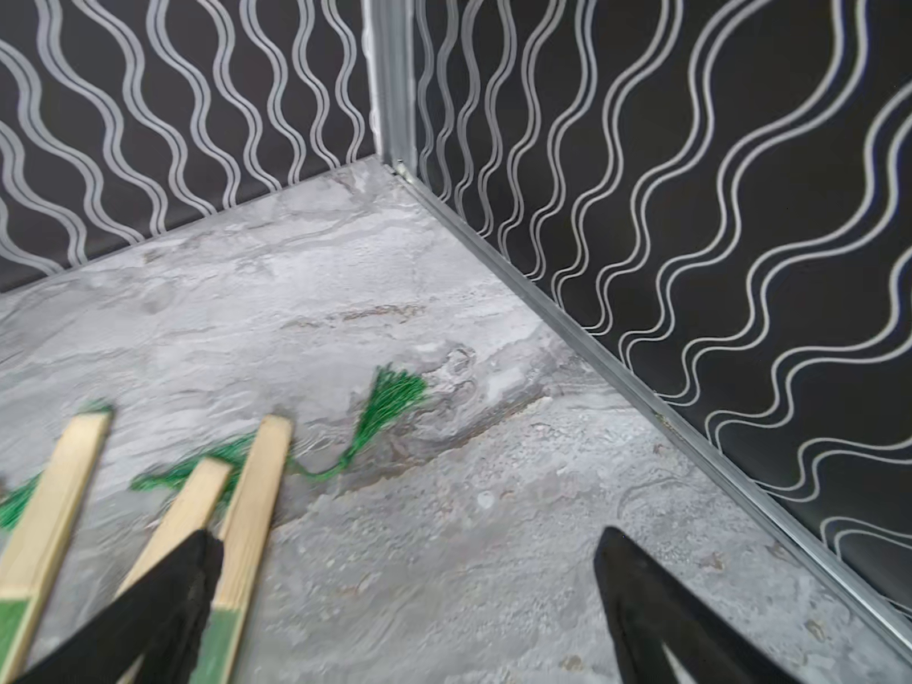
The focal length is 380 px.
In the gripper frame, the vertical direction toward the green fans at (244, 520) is down.
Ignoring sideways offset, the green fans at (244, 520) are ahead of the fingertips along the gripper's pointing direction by 9.9 centimetres.
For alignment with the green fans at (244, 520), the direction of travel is left.
